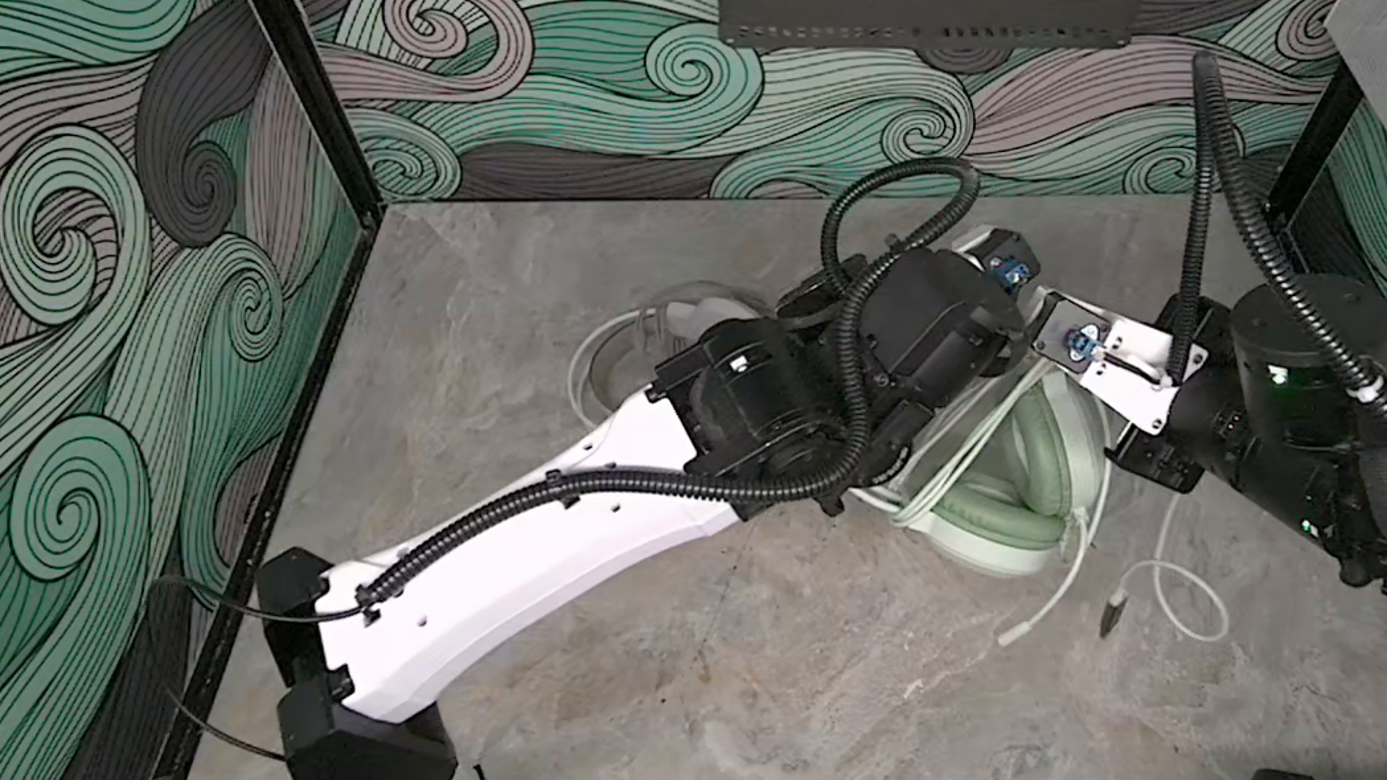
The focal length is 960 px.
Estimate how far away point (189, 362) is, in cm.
91.5
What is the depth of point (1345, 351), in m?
0.37
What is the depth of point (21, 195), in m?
0.71
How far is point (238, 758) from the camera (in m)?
0.81
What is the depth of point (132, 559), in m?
0.84
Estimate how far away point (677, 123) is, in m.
1.19
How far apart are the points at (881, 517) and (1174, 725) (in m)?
0.39
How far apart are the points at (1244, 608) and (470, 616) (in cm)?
76.8
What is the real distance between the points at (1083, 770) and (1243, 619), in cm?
22.3
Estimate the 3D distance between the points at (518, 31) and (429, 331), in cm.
36.3
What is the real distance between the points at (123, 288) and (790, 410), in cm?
70.3
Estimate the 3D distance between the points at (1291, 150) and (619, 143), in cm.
86.5
